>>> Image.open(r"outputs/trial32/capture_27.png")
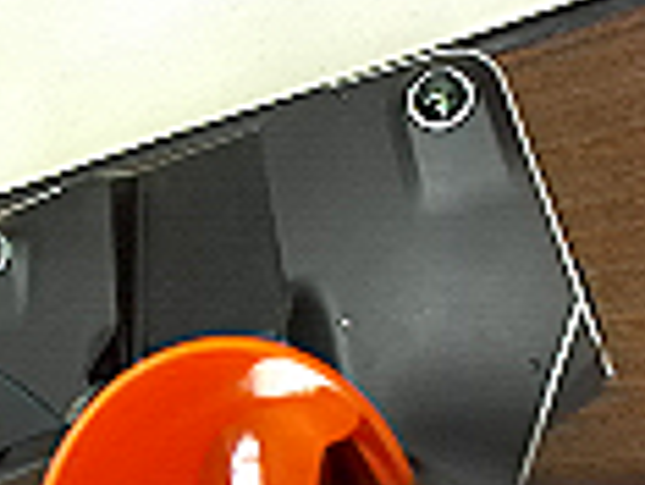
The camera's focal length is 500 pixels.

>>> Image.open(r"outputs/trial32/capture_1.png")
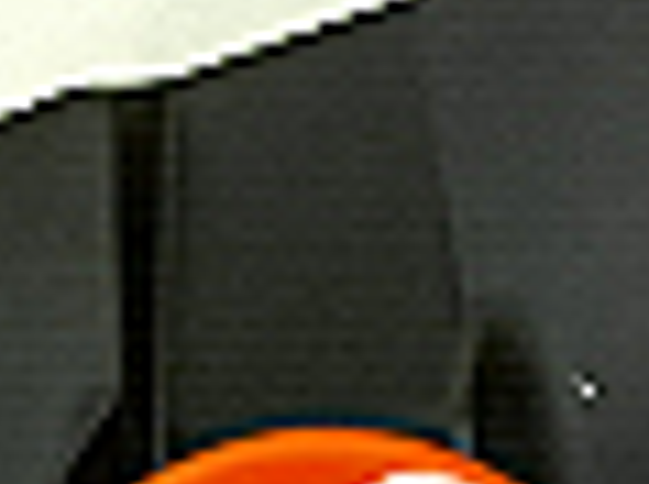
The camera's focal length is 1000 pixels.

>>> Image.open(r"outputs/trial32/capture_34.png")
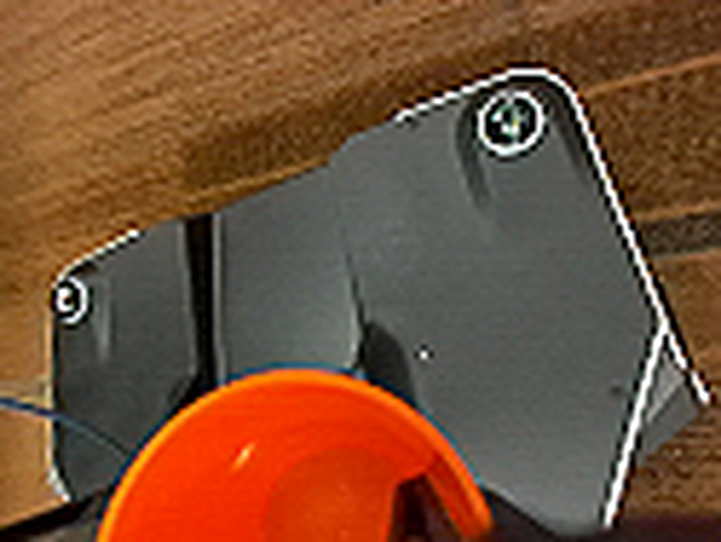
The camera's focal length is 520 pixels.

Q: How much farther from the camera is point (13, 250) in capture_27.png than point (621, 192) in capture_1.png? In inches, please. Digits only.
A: 6.2
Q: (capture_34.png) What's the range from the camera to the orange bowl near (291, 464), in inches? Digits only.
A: 6.0
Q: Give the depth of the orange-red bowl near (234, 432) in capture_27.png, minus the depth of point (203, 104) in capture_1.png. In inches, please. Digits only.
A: -18.5
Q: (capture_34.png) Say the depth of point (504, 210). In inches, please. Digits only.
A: 16.9
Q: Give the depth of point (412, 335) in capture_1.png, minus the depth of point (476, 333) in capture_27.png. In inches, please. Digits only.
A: 3.3
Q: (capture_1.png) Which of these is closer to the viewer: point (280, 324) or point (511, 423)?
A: point (511, 423)
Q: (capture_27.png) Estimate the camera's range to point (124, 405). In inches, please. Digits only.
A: 4.8
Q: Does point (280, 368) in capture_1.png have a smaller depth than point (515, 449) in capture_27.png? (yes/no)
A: No.
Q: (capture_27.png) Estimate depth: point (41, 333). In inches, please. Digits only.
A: 21.4
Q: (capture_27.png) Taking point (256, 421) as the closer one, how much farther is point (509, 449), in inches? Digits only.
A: 9.0
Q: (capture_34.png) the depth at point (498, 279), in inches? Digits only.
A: 16.6
